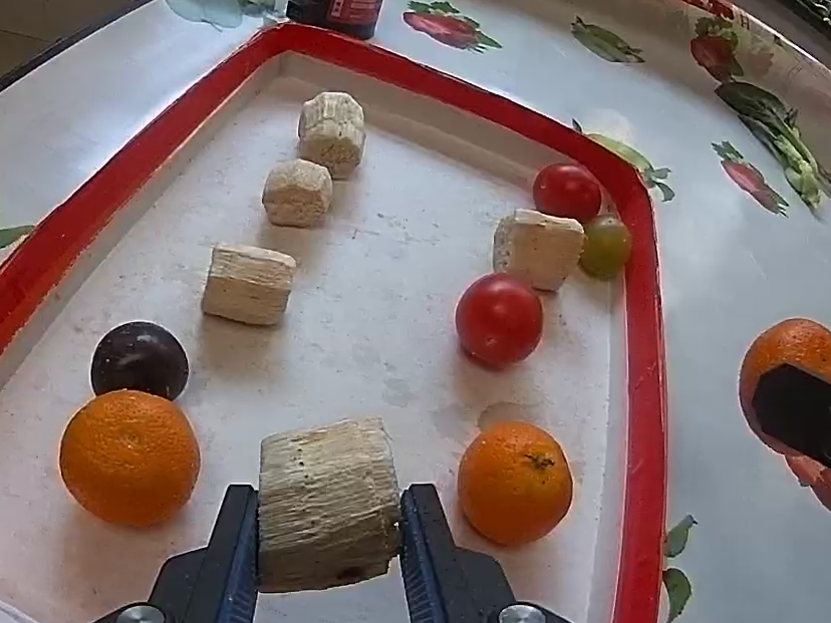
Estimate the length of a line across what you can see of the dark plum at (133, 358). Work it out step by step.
True span ≈ 2.7 cm
Endpoints: (92, 356), (187, 362)
Span in the image = √((187 − 92)² + (362 − 356)²) = 95 px
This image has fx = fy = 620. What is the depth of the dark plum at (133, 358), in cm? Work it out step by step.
Distance from the camera = focal length × true span ÷ span in the image = 620 × 2.7 ÷ 95 = 17.6 cm
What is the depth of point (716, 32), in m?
0.53
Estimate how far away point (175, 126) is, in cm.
23.3
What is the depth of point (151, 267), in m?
0.21
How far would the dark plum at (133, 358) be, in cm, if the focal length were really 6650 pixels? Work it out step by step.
Distance from the camera = focal length × true span ÷ span in the image = 6650 × 2.7 ÷ 95 = 189.0 cm
